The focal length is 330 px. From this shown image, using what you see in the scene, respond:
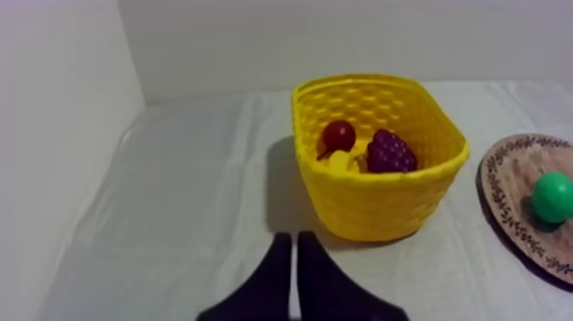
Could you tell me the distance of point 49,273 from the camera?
0.347 meters

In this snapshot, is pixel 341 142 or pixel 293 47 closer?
pixel 341 142

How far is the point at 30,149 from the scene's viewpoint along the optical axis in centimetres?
34.0

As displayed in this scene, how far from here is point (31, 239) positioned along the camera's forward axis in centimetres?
33.0

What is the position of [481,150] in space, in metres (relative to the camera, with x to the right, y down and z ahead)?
(0.306, -0.020, 0.452)

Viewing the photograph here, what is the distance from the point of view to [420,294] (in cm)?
29.8

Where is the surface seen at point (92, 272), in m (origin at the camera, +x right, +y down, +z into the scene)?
(-0.256, 0.144, 0.365)

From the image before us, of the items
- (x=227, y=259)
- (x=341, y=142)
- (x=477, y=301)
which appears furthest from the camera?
(x=341, y=142)

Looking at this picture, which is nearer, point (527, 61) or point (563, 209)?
point (563, 209)

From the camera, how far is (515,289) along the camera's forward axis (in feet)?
0.888

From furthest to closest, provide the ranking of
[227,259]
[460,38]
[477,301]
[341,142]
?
[460,38], [341,142], [227,259], [477,301]

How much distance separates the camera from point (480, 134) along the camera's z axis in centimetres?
48.2

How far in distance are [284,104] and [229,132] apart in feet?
0.400

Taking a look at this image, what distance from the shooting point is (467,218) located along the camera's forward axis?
360mm

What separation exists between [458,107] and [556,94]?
1.065ft

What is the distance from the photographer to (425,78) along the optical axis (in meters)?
0.660

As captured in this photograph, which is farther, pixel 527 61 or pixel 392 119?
pixel 527 61

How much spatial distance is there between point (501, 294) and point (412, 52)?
1.705ft

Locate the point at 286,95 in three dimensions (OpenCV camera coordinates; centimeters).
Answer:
(0.2, -13.6, 64.8)

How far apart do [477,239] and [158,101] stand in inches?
26.58

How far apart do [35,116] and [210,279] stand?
32.2 cm

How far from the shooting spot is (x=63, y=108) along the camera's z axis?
41.5cm

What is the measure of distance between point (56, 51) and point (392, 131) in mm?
527
